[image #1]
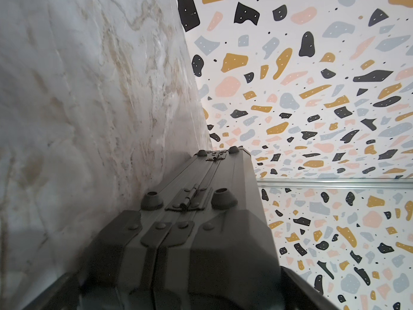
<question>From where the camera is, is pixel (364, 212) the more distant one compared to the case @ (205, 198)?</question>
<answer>Yes</answer>
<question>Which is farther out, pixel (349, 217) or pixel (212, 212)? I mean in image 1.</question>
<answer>Pixel (349, 217)</answer>
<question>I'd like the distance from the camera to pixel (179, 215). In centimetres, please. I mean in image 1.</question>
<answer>About 12.4 centimeters</answer>
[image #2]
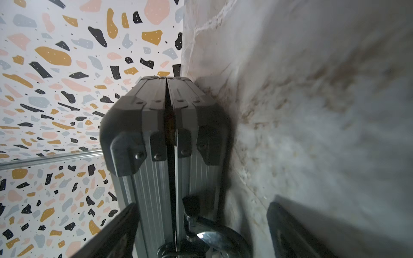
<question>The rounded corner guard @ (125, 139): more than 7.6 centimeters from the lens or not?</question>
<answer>Yes</answer>
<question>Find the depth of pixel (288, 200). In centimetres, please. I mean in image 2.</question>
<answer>About 8.4 centimeters</answer>
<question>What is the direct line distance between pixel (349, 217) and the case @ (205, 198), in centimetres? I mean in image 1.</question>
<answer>About 85.6 centimeters</answer>
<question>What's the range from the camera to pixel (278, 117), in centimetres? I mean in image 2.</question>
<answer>About 8.5 centimeters</answer>
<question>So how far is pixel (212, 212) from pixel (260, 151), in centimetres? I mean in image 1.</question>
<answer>About 61.1 centimeters</answer>
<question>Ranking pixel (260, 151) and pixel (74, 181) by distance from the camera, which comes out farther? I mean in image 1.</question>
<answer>Pixel (260, 151)</answer>
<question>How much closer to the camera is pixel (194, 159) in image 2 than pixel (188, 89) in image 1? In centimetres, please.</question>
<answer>22.4 centimeters</answer>
